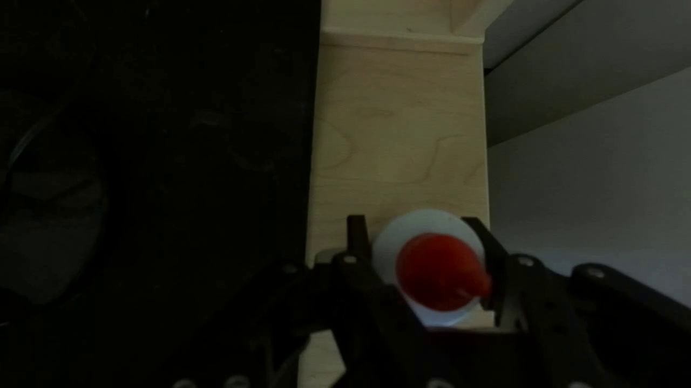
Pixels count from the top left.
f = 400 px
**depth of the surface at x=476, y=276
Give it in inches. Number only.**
4.6

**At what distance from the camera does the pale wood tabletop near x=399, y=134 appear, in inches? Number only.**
9.5

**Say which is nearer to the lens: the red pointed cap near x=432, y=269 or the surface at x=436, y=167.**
red pointed cap near x=432, y=269

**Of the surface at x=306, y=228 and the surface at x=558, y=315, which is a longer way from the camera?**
surface at x=306, y=228

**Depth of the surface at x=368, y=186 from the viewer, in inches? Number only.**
9.3

